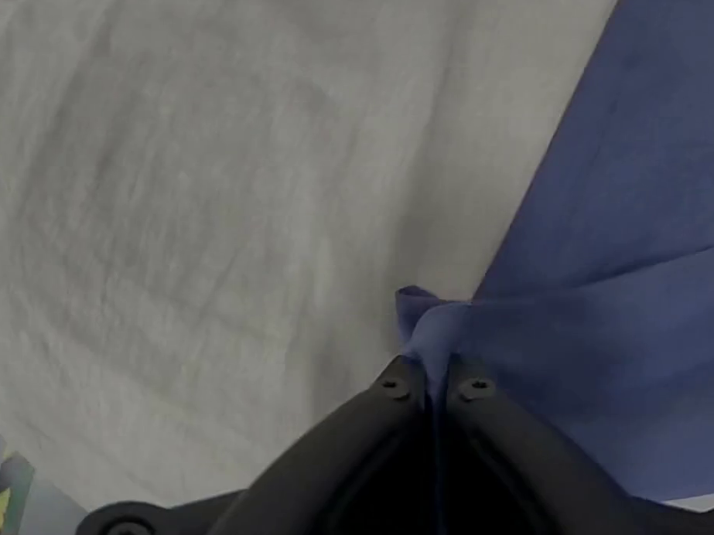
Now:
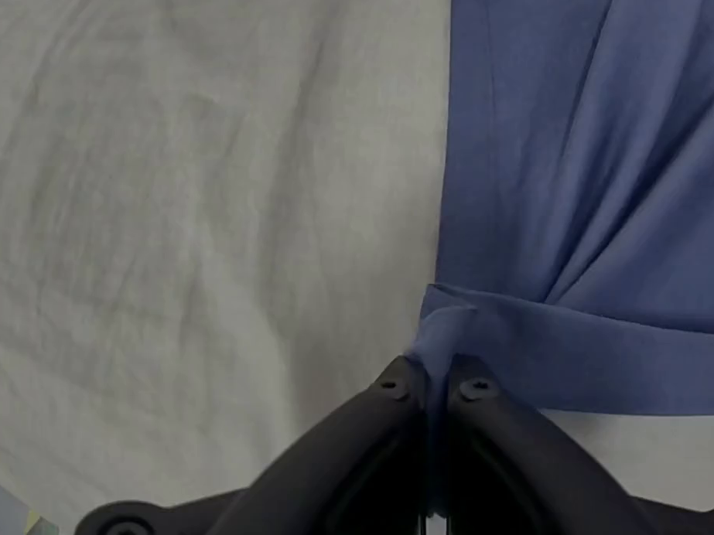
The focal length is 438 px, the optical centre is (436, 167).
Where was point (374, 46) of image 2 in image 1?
[506, 68]
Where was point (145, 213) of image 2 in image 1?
[244, 209]
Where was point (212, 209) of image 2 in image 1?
[329, 221]
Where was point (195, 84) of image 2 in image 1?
[306, 68]
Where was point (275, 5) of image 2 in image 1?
out of view
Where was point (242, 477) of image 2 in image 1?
hidden
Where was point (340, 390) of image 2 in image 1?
hidden
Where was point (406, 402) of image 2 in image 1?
on the gripper
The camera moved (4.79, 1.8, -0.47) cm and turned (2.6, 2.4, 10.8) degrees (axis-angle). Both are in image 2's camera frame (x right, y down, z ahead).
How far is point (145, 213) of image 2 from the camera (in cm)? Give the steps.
In image 1: (244, 209)
Lens distortion: too large to triangulate
Estimated depth ≈ 15.9 cm
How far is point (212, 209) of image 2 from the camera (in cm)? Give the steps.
In image 1: (329, 221)
Lens distortion: too large to triangulate
Estimated depth ≈ 15.8 cm
